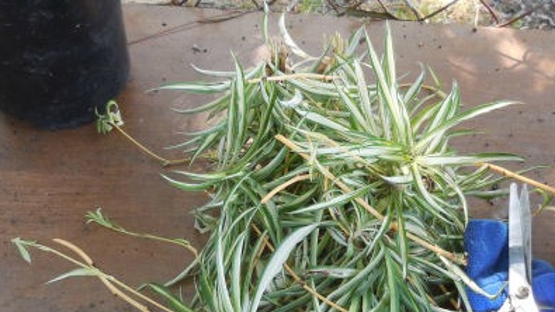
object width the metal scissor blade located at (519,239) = 0.6 in
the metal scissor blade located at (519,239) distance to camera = 33.5 in
